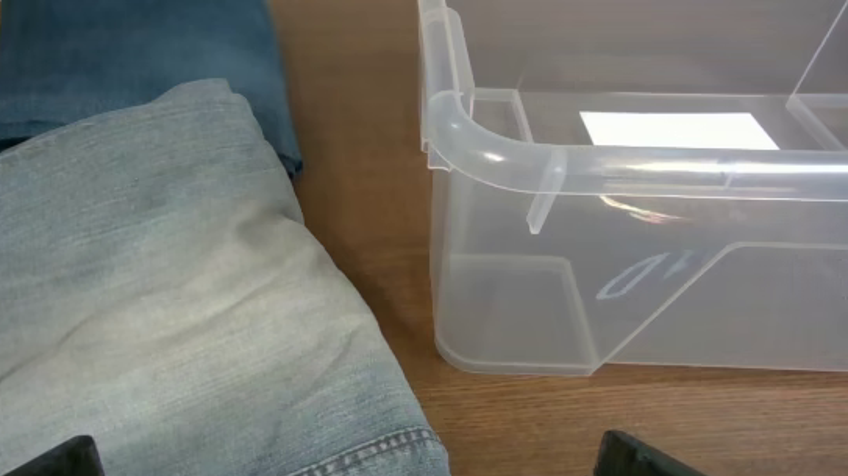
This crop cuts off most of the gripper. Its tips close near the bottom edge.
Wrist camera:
Along the direction of approach, how far does the container seen at (x=637, y=119) lie ahead of the tips, in millimetres? Reply in plain English. -> 313mm ahead.
Sideways distance, fingertips to the container seen at (x=637, y=119), in millimetres? Reply in plain English. -> 207mm right.
